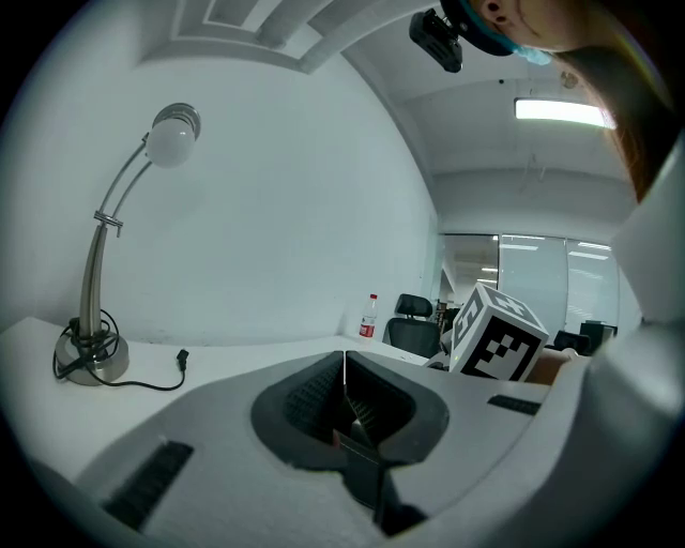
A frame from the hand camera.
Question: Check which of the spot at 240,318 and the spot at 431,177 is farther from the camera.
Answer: The spot at 431,177.

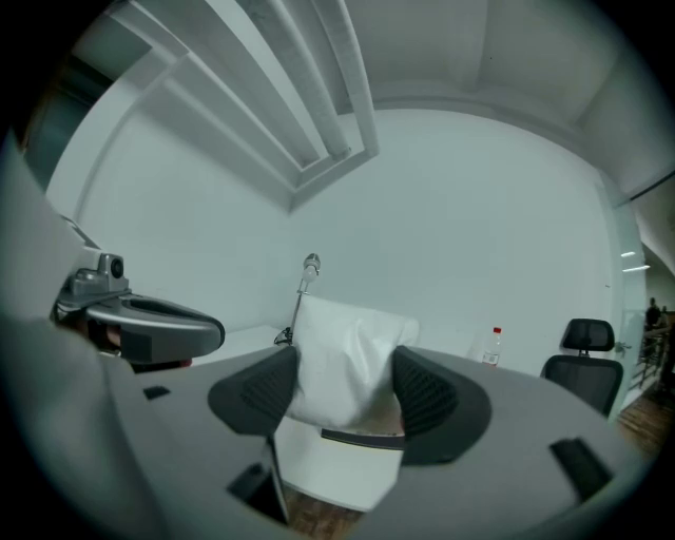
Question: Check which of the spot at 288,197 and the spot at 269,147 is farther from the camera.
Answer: The spot at 288,197.

